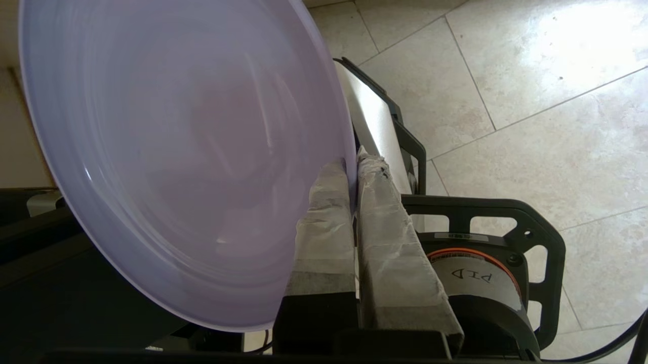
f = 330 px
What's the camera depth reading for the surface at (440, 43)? 82.5cm
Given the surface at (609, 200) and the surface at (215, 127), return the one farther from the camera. the surface at (609, 200)
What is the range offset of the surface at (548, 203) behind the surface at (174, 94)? 68.9cm
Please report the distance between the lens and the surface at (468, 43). 80.6cm
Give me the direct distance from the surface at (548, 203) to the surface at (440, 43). 51.6cm
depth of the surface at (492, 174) 89.8cm
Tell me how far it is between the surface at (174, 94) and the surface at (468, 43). 81.7cm
